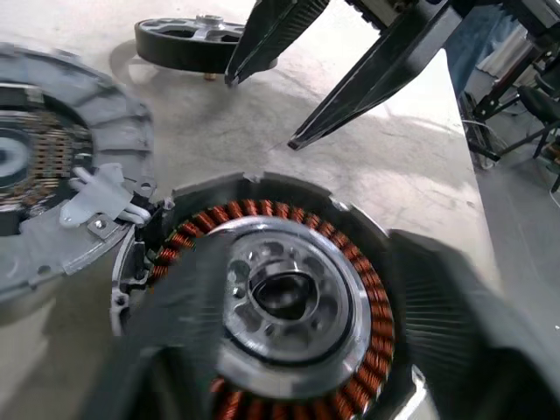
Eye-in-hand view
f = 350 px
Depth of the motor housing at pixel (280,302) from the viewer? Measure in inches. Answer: 4 inches.
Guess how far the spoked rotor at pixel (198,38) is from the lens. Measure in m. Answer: 0.18 metres.
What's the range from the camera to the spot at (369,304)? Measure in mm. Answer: 109 millimetres.
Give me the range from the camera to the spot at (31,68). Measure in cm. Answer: 12 centimetres.
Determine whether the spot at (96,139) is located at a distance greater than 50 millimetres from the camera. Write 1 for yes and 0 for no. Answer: 1
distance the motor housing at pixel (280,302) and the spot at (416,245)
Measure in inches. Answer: 2 inches.
